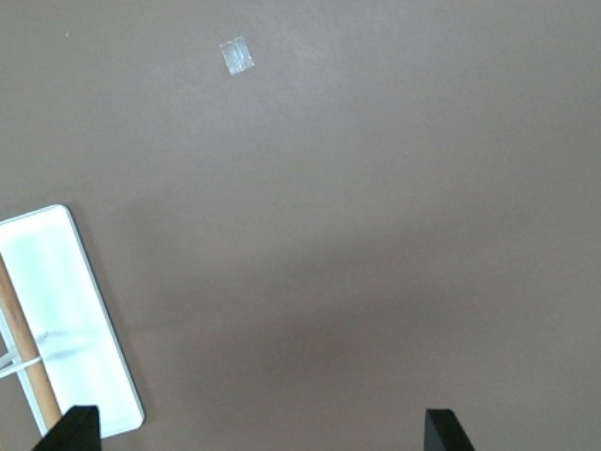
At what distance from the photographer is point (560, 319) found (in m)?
0.547

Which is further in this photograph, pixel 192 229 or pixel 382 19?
pixel 192 229

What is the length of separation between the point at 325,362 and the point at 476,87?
306mm

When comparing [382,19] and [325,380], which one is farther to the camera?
[325,380]

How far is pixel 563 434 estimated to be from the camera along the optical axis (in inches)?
22.25

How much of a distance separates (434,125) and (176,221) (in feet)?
0.871

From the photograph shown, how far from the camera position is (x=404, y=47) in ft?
1.670

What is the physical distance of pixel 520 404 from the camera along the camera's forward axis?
56.1 cm

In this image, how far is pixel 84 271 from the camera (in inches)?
21.39

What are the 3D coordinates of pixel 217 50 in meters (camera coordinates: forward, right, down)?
(0.512, -0.078, -0.165)

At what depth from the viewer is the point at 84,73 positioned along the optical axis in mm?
517

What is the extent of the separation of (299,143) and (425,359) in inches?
9.82

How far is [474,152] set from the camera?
0.523 meters

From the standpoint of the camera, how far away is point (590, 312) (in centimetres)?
54.5

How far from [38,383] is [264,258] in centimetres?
22.3

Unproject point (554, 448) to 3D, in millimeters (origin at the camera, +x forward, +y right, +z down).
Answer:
(568, 262, 230)

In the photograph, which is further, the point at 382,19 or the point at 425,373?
the point at 425,373

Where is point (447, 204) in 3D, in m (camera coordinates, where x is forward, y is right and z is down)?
(0.531, 0.142, -0.020)

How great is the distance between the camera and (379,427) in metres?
0.567

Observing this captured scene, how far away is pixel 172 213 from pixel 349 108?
19.9 centimetres

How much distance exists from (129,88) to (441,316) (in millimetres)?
376
